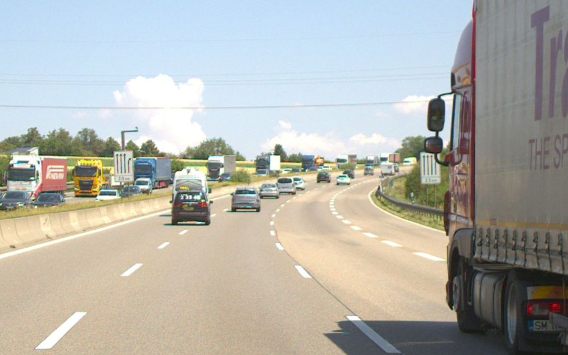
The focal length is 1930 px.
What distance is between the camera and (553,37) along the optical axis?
1797cm

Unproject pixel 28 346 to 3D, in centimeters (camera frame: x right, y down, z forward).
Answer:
(-262, 173, 1963)

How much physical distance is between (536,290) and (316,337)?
3482 mm

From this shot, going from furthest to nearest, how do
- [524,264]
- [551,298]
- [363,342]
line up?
[363,342]
[524,264]
[551,298]

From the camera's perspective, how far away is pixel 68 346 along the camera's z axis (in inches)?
778

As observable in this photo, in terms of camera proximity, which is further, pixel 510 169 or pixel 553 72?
pixel 510 169

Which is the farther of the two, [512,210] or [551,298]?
[512,210]

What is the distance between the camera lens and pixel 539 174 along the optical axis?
1849cm

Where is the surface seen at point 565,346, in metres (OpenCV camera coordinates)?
(2.55, 1.52, 17.56)

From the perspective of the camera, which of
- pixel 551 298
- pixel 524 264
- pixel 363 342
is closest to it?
pixel 551 298

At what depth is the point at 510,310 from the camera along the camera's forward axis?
2025 centimetres

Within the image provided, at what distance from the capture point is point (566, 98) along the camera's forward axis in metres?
17.1

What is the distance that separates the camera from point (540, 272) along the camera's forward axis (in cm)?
2080

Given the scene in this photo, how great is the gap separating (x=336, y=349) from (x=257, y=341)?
4.12 feet

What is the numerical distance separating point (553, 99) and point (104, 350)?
507cm

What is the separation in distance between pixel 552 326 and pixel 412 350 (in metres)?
1.90

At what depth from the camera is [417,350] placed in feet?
65.3

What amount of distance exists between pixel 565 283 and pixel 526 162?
1650mm

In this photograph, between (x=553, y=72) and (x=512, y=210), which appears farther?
(x=512, y=210)

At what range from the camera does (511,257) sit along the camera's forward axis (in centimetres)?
1996

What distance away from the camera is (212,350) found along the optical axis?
19387 millimetres

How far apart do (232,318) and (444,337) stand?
12.1 feet

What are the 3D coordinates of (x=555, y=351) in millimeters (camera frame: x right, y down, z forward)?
(2463, 1574, 17588)
